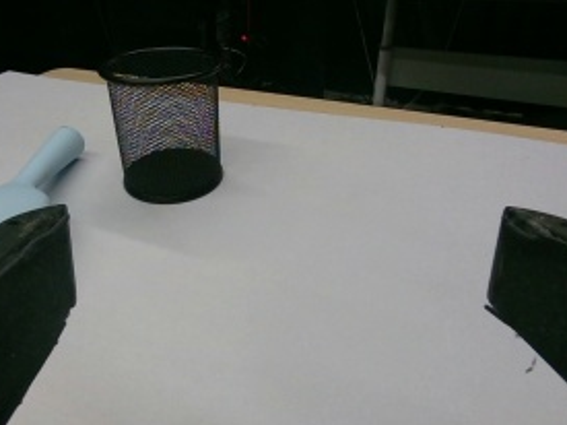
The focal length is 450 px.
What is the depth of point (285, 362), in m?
0.222
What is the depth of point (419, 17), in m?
1.751
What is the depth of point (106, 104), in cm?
53.3
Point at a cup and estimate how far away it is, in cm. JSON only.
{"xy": [159, 79], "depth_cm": 29.3}
